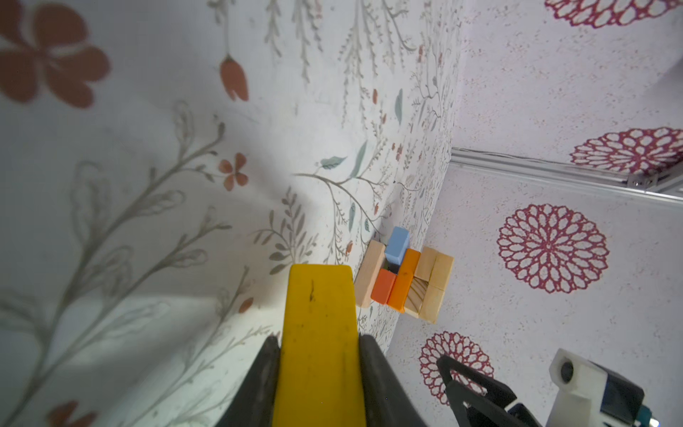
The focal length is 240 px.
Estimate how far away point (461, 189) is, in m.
0.720
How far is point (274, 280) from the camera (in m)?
0.119
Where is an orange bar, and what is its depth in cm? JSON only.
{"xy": [411, 258], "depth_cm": 24.2}
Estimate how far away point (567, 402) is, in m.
0.226
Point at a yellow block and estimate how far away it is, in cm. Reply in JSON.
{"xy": [318, 395], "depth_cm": 7.7}
